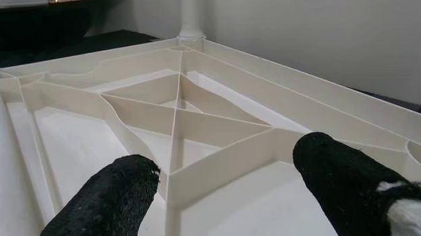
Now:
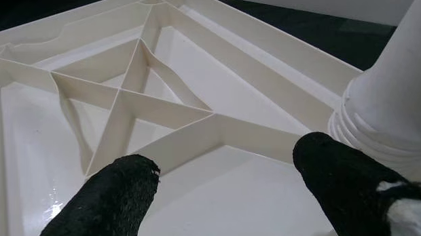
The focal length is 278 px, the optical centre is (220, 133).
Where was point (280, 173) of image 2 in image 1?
hidden
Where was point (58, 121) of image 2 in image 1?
[102, 136]
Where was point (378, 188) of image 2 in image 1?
on the gripper
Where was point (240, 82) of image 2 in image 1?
[271, 113]
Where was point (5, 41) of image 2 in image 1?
[44, 71]
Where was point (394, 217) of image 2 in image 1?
on the gripper
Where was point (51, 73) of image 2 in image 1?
[101, 95]
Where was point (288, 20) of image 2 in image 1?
hidden
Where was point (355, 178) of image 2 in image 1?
on the gripper
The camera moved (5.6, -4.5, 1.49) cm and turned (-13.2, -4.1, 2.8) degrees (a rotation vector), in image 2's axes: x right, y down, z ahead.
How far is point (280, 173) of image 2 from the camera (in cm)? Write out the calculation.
Same point in image 1: hidden, so can't triangulate
Depth by eye: about 20.4 cm
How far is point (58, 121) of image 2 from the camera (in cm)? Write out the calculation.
Same point in image 1: (102, 136)
Lens distortion: small
Corrected for the turn = (102, 136) rotated by (13.2, 4.1, -2.8) degrees = (121, 77)
Disparity in x = 121 - 58 = 63 px
Pixels from centre = 121 - 220 = -99 px
Depth = (focal length * move right - pixels from centre * move ahead) / disparity = (278 * 5.6 - (-99) * 1.49) / 63 = (1556.8 - (-147.51)) / 63 = 1704.31 / 63 = 27.1 cm
